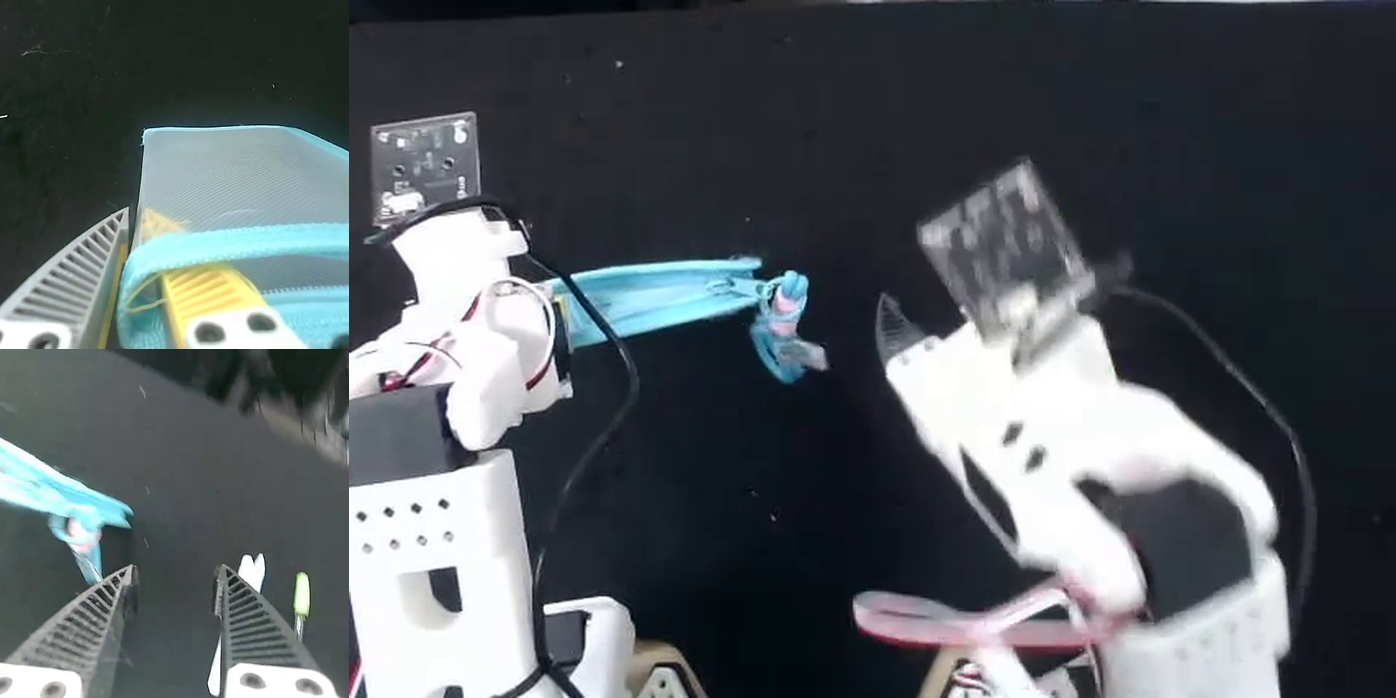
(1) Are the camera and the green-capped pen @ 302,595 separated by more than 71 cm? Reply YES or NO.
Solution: NO
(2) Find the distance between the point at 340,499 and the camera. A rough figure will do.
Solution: ~41 cm
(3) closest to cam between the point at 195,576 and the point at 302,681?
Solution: the point at 302,681
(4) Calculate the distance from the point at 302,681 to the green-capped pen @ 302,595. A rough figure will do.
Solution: ~30 cm
